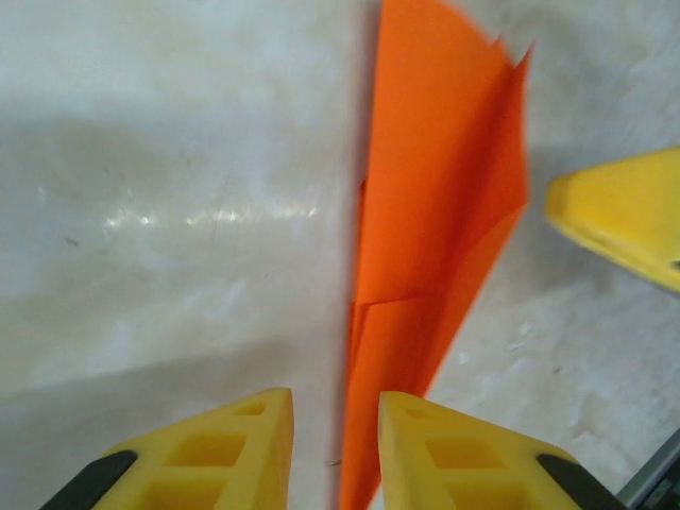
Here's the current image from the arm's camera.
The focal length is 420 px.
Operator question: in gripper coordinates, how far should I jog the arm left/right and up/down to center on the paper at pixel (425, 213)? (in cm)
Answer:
Right 3.2 centimeters / up 2.1 centimeters
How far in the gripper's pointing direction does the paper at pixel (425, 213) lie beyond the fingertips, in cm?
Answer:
7.2 centimeters
